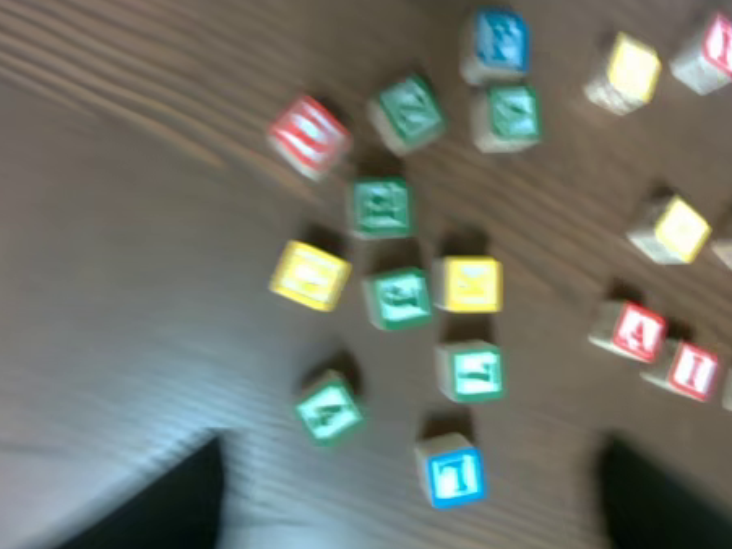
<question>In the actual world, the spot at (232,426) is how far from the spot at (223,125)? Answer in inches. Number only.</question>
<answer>7</answer>
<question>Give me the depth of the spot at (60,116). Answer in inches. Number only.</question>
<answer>12</answer>
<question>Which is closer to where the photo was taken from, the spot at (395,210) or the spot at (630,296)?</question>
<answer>spot at (395,210)</answer>
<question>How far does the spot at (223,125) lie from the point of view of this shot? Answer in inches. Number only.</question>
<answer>12</answer>
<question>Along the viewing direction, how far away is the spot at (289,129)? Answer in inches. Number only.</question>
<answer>11</answer>
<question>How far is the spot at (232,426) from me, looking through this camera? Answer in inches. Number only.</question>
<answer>12</answer>
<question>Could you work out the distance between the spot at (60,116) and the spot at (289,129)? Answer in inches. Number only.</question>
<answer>5</answer>
